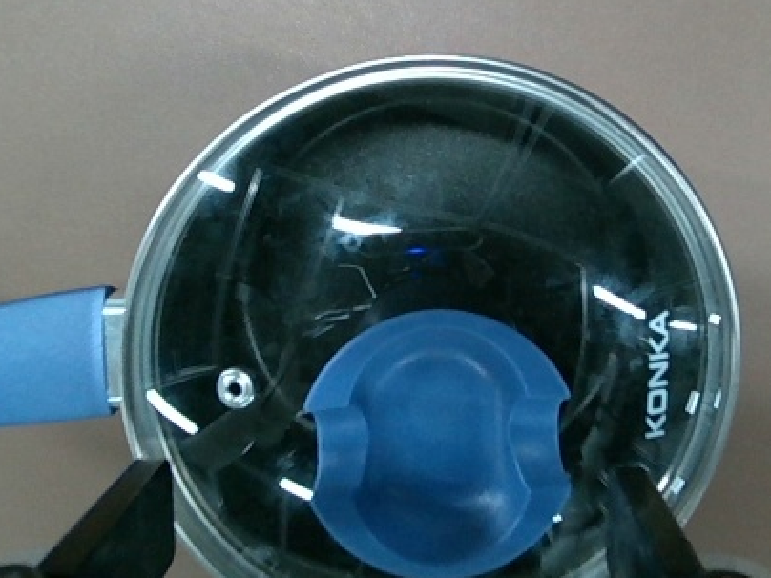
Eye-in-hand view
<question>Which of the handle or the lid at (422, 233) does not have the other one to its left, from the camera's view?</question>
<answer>the handle</answer>
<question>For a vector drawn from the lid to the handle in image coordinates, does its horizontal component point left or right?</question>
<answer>left</answer>
